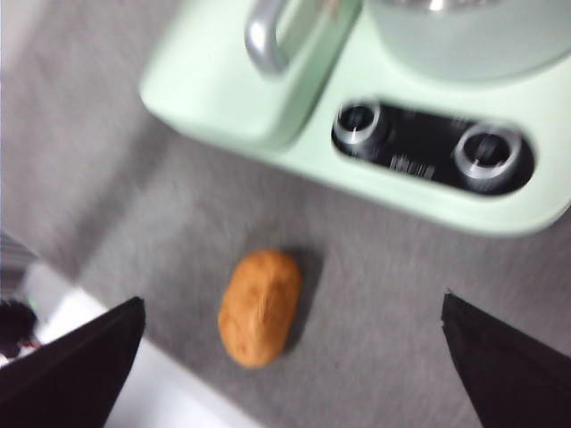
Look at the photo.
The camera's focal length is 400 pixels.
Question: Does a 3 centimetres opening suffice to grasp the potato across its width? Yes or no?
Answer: No

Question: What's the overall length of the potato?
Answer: 9.0 centimetres

